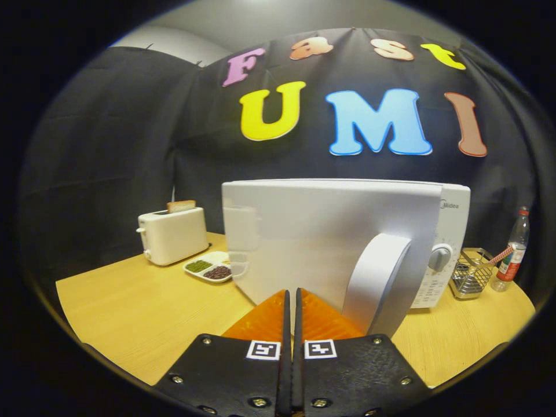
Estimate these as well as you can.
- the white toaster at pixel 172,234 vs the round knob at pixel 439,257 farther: The white toaster
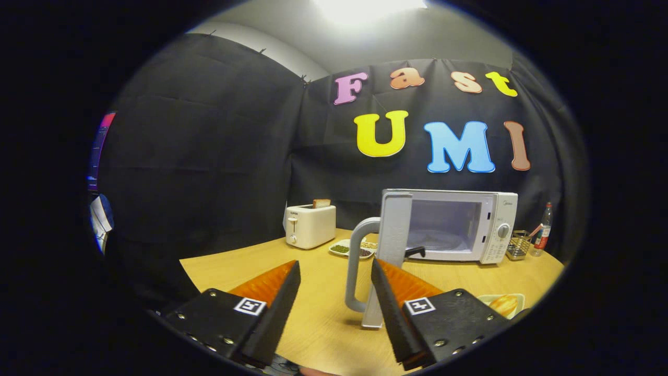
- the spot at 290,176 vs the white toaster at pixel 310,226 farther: The spot at 290,176
